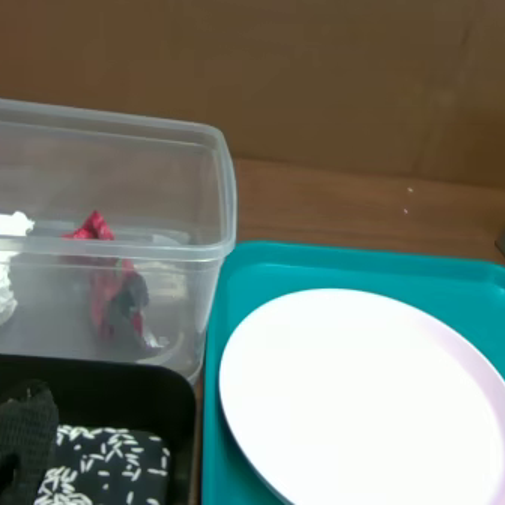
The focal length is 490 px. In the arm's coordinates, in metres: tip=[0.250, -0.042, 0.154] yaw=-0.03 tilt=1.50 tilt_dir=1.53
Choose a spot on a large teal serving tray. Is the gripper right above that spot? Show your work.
Large teal serving tray: pixel (489, 302)
Going straight down, the gripper lands: below the picture
Gap right in the picture: about 0.212 m
Gap up in the picture: about 0.282 m
Picture right, in the arm's axes = (cos(yaw), sin(yaw)) = (cos(-0.03), sin(-0.03)) = (1.000, -0.030)
Picture up, in the arm's axes = (-sin(yaw), cos(yaw)) = (0.030, 1.000)
Move = gap right * picture right + gap up * picture up = 0.212 * (1.000, -0.030) + 0.282 * (0.030, 1.000) = (0.220, 0.276) m
Goal = tip + move = (0.250, -0.042) + (0.220, 0.276) = (0.470, 0.234) m
Distance to move = sqrt(0.220^2 + 0.276^2) = 0.353 m
Lined up (within 0.02 m)? 0.353 >= 0.02, so no
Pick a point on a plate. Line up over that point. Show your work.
Plate: pixel (371, 412)
Going straight down, the gripper lands: below the picture
Gap right in the picture: about 0.082 m
Gap up in the picture: about 0.139 m
Picture right, in the arm's axes = (cos(yaw), sin(yaw)) = (cos(-0.03), sin(-0.03)) = (1.000, -0.030)
Picture up, in the arm's axes = (-sin(yaw), cos(yaw)) = (0.030, 1.000)
Move = gap right * picture right + gap up * picture up = 0.082 * (1.000, -0.030) + 0.139 * (0.030, 1.000) = (0.086, 0.137) m
Goal = tip + move = (0.250, -0.042) + (0.086, 0.137) = (0.336, 0.095) m
Distance to move = sqrt(0.086^2 + 0.137^2) = 0.162 m
Lined up to begin with (within 0.02 m)? 0.162 >= 0.02, so no
